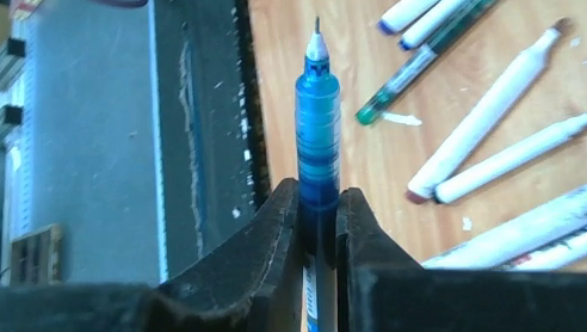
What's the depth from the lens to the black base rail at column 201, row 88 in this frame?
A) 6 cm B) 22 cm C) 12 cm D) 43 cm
D
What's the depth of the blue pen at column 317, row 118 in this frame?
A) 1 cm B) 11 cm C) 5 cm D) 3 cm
B
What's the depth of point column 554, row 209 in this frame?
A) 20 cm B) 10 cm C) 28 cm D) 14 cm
A
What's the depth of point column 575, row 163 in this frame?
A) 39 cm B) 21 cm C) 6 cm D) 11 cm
B
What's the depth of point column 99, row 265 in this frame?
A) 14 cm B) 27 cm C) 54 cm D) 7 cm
C
